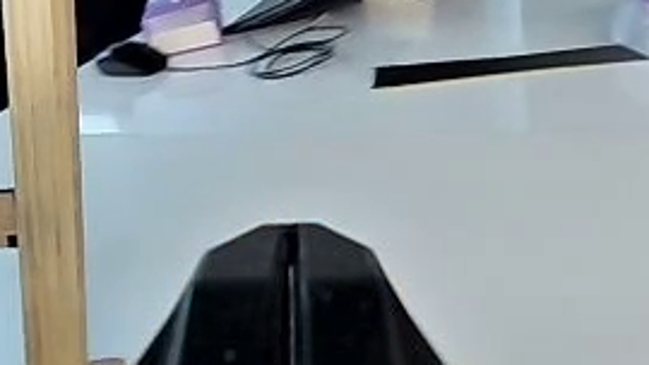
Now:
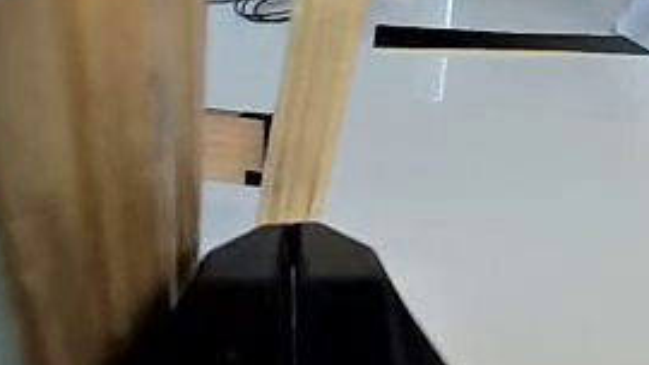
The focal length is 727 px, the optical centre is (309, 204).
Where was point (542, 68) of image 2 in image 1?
[533, 87]
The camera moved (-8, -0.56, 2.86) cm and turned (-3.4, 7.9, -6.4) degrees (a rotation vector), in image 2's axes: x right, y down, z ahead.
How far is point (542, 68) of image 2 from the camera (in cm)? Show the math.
In image 1: (533, 87)
Lens distortion: small
Without the rotation = (533, 87) rotated by (3.4, -7.9, 6.4) degrees = (443, 67)
Disparity in x = 443 - 542 = -99 px
Pixels from centre = 443 - 309 = 134 px
Depth = (focal length * move right - pixels from centre * move ahead) / disparity = (727 * (-8) - 134 * 2.86) / (-99) = (-5816 - 383.24) / (-99) = -6199.24 / (-99) = 62.6 cm
